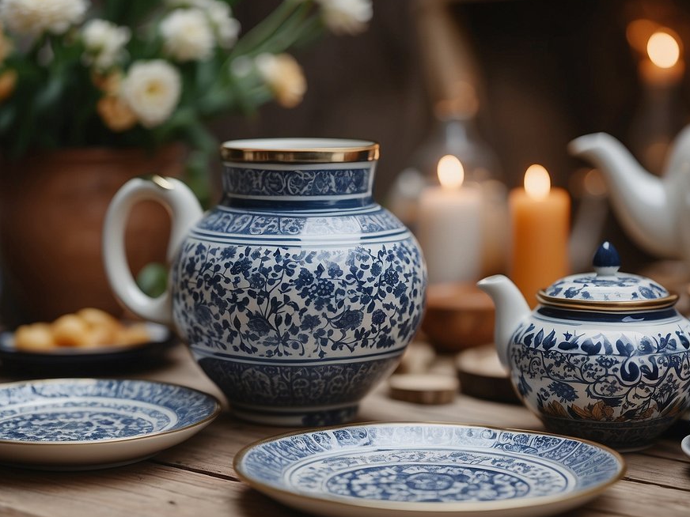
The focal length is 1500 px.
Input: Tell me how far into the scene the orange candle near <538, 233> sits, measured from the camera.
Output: 115 cm
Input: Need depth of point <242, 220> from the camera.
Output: 95 cm
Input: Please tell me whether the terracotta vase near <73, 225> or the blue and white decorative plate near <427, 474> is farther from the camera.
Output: the terracotta vase
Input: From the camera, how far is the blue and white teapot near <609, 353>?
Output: 89 cm
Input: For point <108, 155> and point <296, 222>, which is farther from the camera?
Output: point <108, 155>
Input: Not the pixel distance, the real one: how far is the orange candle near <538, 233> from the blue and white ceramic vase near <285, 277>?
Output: 30 cm
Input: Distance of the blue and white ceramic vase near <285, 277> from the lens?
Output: 92 cm
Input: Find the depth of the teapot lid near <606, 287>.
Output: 91 cm
